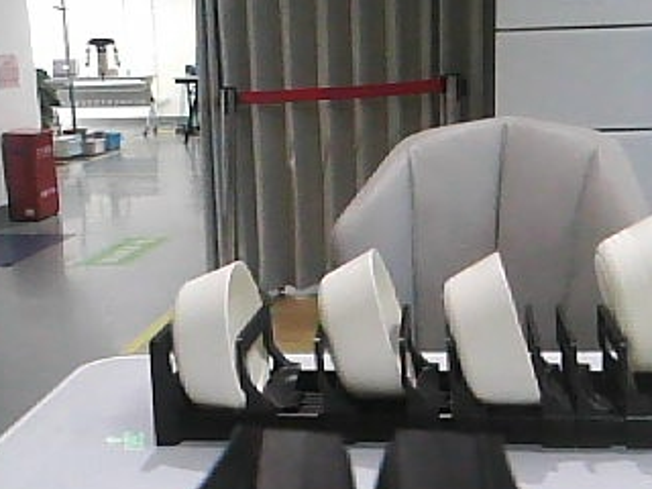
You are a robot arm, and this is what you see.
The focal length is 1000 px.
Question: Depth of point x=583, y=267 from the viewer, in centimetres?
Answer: 145 cm

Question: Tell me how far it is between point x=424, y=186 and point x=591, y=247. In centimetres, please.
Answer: 28 cm

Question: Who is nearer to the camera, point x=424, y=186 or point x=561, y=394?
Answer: point x=561, y=394

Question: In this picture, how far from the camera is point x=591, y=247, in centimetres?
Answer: 144 cm

